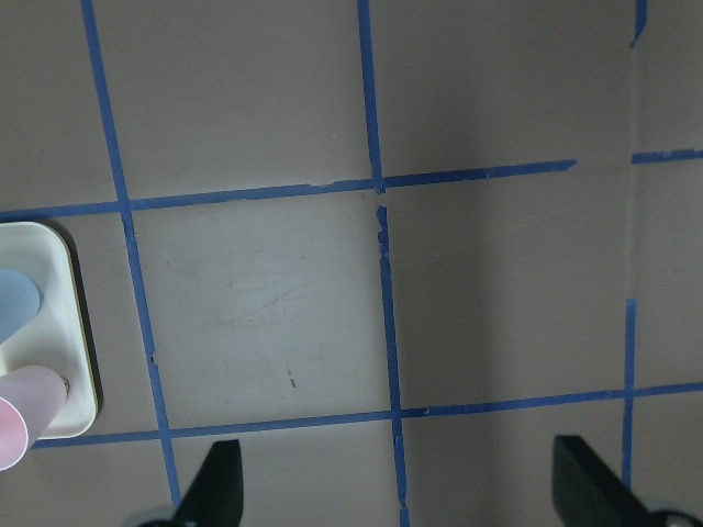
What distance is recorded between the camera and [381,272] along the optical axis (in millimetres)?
496

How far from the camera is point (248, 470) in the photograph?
54.0cm

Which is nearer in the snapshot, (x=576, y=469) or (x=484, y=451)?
(x=576, y=469)

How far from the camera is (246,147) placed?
469mm

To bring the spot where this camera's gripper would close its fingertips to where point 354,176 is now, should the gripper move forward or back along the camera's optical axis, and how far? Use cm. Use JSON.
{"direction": "forward", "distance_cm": 31.6}

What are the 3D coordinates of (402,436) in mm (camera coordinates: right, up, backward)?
(50, -179, -534)

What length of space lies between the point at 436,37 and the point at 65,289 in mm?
420

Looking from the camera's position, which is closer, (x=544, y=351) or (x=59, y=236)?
(x=59, y=236)

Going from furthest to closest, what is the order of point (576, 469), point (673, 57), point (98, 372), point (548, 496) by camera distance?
point (548, 496) → point (98, 372) → point (673, 57) → point (576, 469)

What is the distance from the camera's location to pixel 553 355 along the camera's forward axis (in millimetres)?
516

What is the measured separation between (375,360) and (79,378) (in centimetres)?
29.8

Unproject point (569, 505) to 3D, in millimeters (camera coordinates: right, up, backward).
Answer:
(56, -63, -133)

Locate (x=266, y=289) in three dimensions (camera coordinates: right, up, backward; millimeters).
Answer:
(-86, -23, -499)

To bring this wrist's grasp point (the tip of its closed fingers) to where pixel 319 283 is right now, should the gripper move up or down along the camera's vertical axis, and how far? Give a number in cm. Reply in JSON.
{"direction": "up", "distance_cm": 4.0}

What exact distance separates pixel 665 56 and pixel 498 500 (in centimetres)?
46.9

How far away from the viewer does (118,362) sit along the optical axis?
1.684 feet

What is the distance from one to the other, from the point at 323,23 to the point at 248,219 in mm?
187

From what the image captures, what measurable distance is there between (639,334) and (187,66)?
19.88 inches

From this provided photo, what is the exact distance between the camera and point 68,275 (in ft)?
1.60

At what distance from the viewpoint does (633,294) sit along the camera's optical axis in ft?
1.65

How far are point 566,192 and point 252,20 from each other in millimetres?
327

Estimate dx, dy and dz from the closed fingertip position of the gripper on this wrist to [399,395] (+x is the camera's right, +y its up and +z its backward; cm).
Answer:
(3.3, -7.7, -36.4)

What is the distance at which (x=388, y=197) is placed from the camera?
48.1cm

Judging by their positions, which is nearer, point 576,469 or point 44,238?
point 576,469

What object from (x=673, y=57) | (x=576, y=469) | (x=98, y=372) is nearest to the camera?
(x=576, y=469)

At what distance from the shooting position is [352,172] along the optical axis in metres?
0.47

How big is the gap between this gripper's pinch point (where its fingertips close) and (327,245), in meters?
0.34
